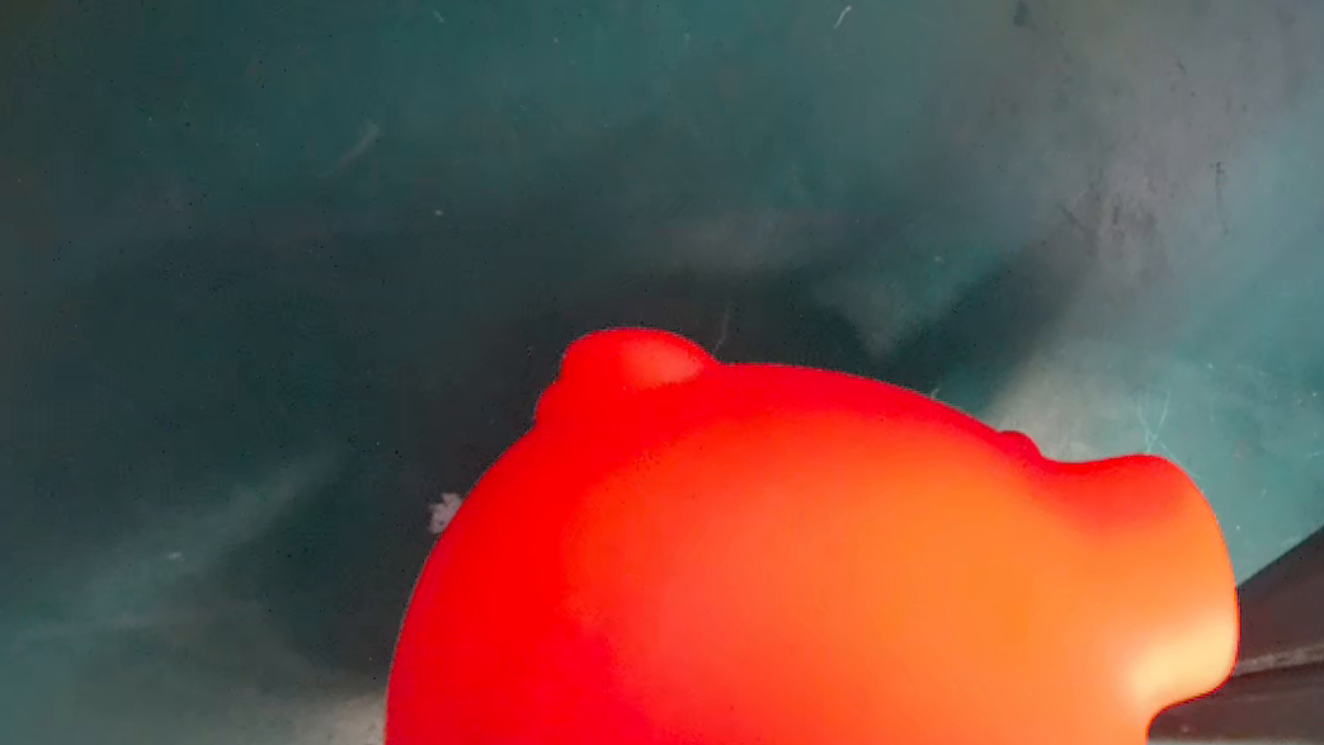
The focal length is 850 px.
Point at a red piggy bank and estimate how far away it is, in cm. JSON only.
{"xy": [797, 650], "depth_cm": 8.9}
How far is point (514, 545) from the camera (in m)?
0.099
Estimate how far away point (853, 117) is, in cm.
16.7
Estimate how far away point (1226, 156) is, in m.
0.210
